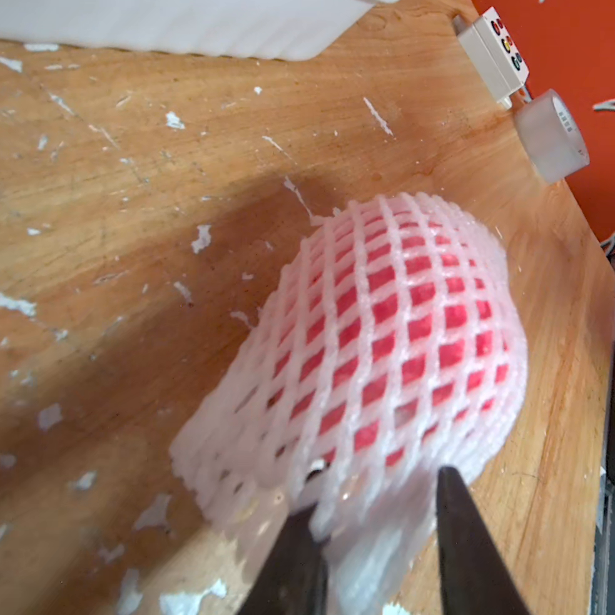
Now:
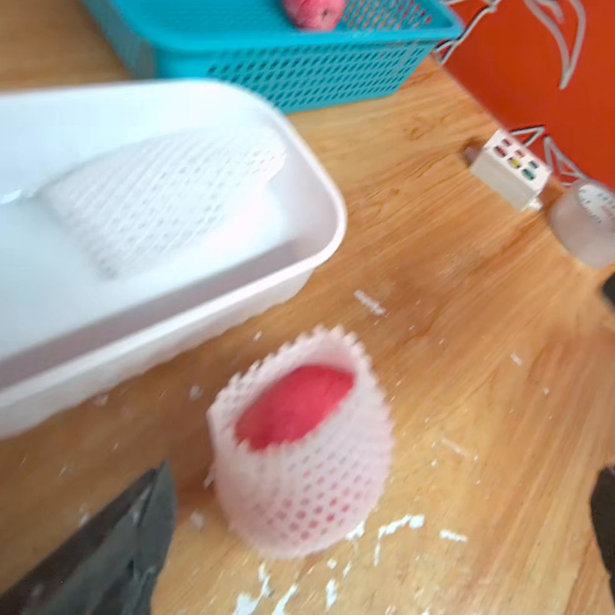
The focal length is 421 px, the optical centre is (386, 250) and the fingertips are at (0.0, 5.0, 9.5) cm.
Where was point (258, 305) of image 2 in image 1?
[273, 40]
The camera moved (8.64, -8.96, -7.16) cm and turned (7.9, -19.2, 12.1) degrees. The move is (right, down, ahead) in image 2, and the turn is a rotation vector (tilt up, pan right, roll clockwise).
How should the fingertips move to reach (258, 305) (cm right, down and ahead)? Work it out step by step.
Same point in image 1: (273, 40)
Lens distortion: small
With the camera's turn undone = (273, 40) rotated by (-7.9, 19.2, -12.1) degrees = (386, 127)
Shift in y = 127 - 305 = -178 px
Pixels from centre = 127 - 250 = -123 px
Depth = (focal length · move down - pixels from centre · move ahead) / shift = (421 · (-8.96) - (-123) · (-7.16)) / (-178) = (-3772.16 - 880.68) / (-178) = -4652.84 / (-178) = 26.1 cm
Right of the camera ≈ -8.0 cm
Down from the camera ≈ 3.2 cm
From the fingertips = (right, down, depth) - fingertips = (-8.0, 3.2, 26.1) - (0.0, 5.0, 9.5) = (-8.0, -1.8, 16.6) cm
If I closed now, would that point be between the fingertips? no
